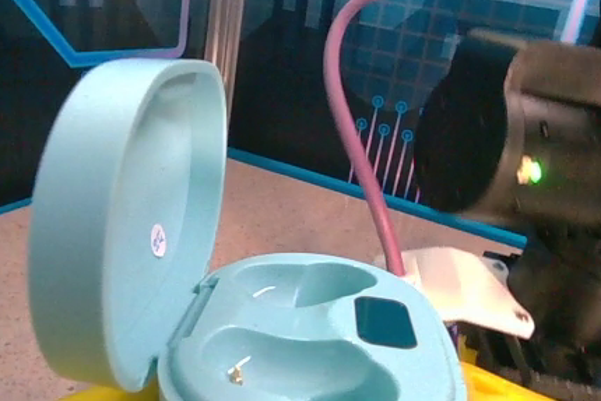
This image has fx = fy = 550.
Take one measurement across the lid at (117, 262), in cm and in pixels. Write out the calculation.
Actual size ≈ 3.8 cm
Edges: (100, 383), (147, 58)
Size in the image = √((147 − 100)² + (383 − 58)²) = 328 px
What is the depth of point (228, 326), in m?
0.075
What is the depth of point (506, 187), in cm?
18.0
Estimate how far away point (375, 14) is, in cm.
78.2
